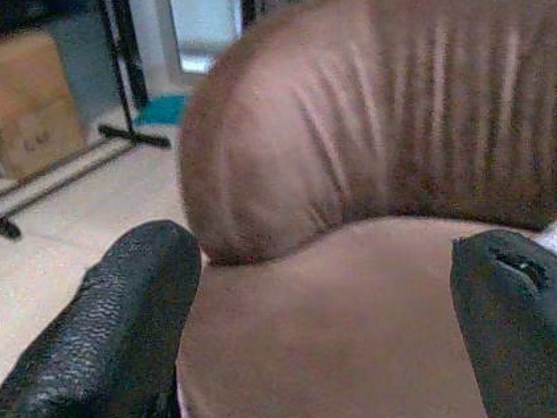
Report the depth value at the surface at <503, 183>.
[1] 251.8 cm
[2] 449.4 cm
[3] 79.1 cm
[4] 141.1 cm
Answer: 3
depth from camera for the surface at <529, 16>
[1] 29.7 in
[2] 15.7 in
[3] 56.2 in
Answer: 1
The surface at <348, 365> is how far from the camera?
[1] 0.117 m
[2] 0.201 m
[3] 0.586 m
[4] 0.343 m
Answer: 3
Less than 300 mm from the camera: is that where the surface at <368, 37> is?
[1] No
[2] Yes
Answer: 1
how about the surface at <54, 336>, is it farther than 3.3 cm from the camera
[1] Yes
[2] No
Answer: 1
